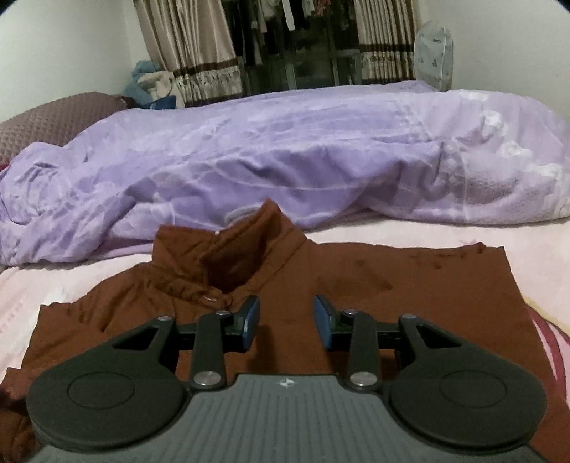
> Can you tell how far pixel column 226, row 209 is from the camera? Roughly is fine.
approximately 34 centimetres
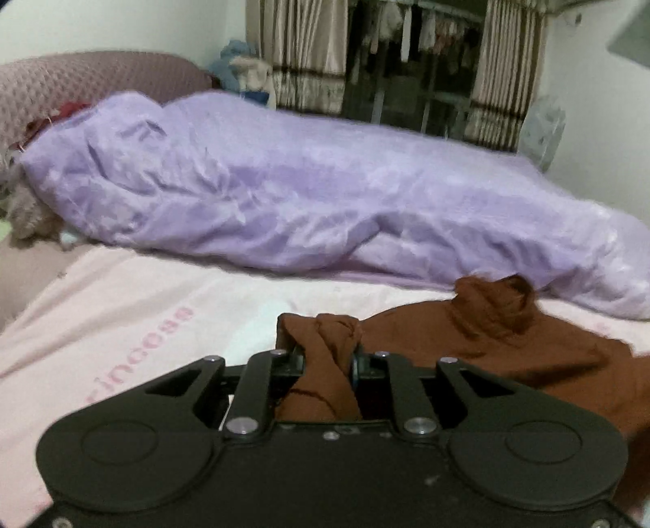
> Can you tell how far pixel column 340, row 237 is from the camera? Roughly is fine.
approximately 46 centimetres
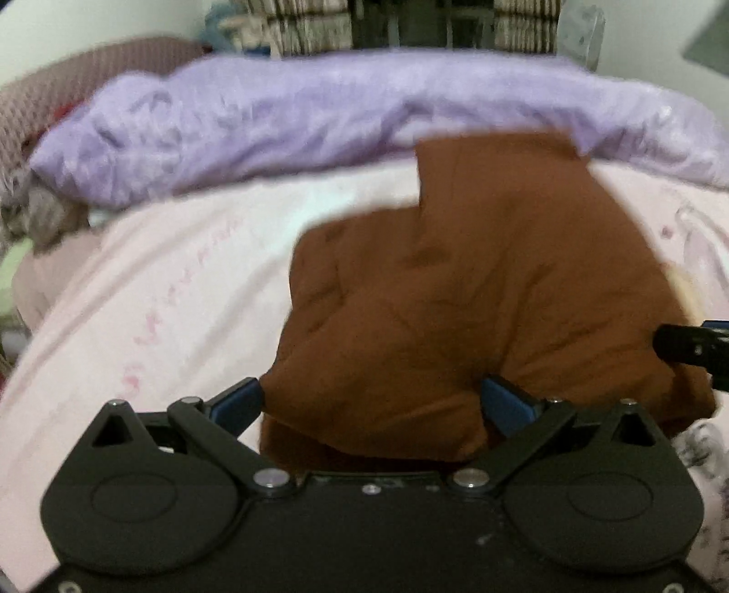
> Can you tell how far pixel column 523, row 340 is from the camera? Roughly is fine.
approximately 15 centimetres
